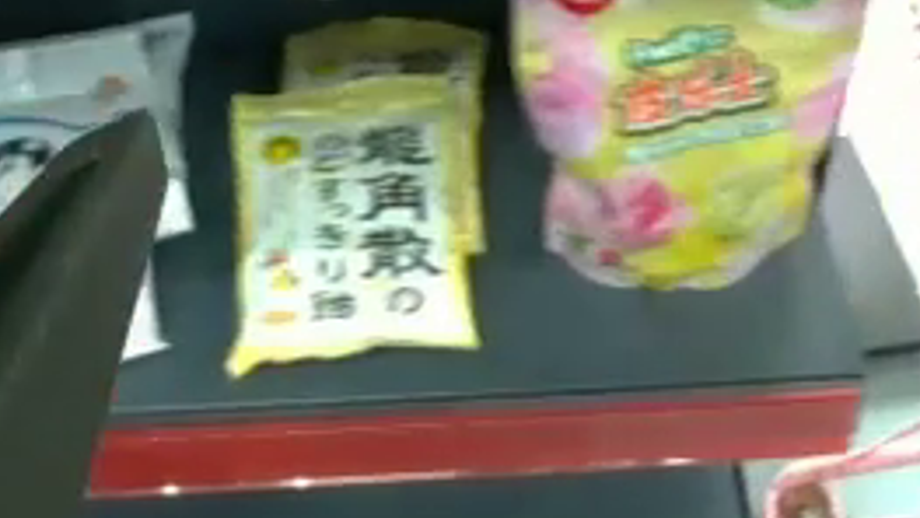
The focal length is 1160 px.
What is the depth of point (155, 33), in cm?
76.0
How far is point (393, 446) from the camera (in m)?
0.62
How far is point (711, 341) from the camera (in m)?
0.63
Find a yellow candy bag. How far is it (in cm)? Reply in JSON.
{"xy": [344, 152], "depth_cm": 68.5}
